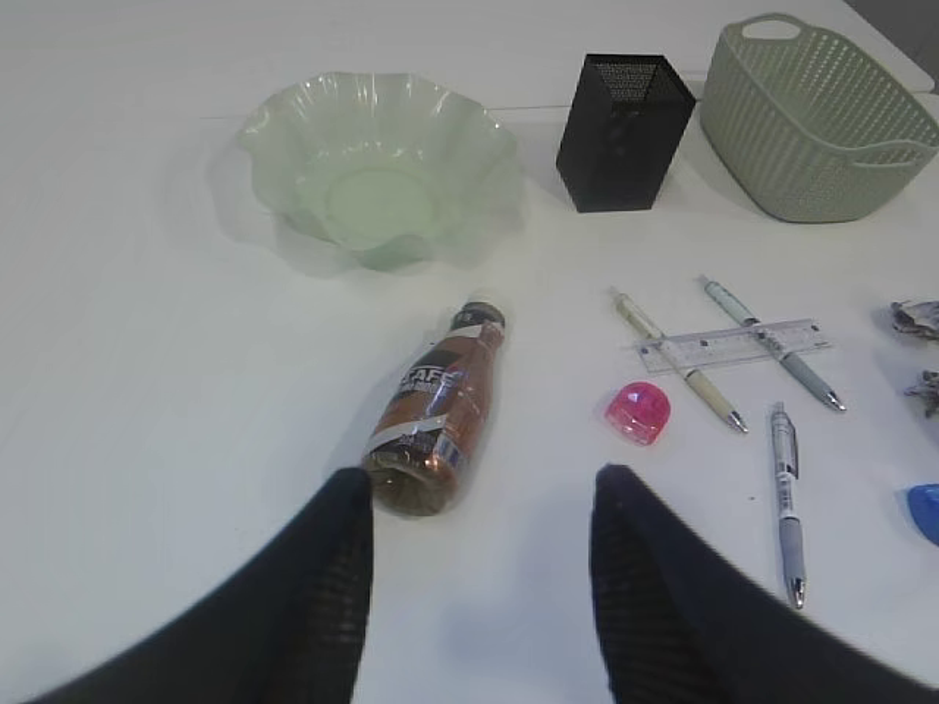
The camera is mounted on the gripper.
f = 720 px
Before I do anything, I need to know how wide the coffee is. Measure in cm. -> 5.7
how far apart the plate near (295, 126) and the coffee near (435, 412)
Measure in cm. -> 30.3
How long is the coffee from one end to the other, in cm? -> 14.9
